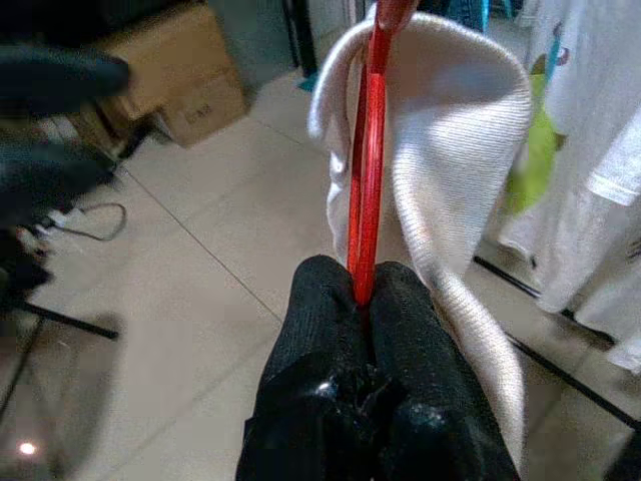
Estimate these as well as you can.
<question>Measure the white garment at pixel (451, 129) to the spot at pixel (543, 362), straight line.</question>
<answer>0.909m</answer>
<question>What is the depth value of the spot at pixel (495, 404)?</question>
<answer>0.080m</answer>
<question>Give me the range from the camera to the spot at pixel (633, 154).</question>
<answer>0.396m</answer>
